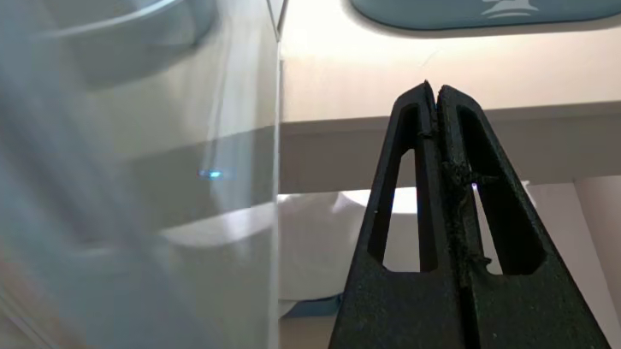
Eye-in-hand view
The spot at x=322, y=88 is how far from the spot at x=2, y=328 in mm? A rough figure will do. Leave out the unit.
695
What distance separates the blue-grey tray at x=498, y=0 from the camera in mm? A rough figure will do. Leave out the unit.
510
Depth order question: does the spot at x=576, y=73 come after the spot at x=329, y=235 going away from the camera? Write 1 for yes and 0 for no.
0
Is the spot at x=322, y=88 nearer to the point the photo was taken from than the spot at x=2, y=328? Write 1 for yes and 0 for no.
1
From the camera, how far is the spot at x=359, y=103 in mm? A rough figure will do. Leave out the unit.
483
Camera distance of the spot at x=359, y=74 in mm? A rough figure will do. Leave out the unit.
512
